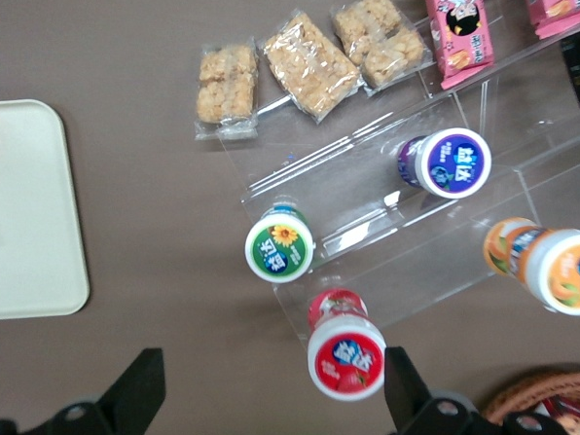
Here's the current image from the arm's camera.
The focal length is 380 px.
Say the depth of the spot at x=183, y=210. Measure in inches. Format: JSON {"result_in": 18.5}
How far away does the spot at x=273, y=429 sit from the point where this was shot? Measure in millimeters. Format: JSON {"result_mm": 505}
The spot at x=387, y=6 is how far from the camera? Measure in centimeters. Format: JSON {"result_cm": 39.6}
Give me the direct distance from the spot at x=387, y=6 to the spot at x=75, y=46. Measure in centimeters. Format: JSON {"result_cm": 36.1}
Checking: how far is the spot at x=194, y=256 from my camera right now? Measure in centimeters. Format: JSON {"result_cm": 47.7}
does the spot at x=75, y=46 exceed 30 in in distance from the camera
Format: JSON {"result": false}
